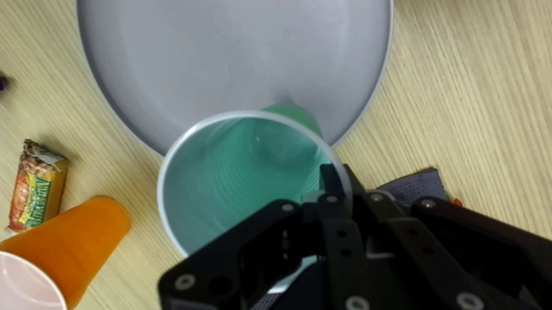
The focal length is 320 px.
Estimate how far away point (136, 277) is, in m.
0.388
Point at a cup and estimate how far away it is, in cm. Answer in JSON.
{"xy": [54, 256], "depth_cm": 25.2}
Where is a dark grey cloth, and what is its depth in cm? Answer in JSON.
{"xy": [420, 184], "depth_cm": 29.4}
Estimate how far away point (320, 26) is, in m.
0.260
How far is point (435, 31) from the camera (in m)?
0.253
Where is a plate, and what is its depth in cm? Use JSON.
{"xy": [194, 59], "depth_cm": 28.3}
